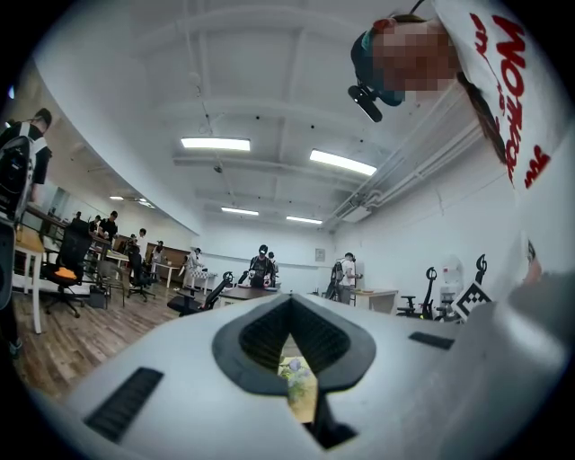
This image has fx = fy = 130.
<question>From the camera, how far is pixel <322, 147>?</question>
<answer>8.3 ft</answer>
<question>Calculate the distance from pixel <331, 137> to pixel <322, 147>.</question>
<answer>0.9 ft</answer>
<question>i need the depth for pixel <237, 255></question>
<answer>15.6 ft</answer>
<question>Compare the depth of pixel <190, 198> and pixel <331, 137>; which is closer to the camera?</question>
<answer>Pixel <331, 137></answer>
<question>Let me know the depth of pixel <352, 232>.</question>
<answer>14.3 ft</answer>
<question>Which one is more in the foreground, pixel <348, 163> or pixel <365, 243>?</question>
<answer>Pixel <348, 163></answer>
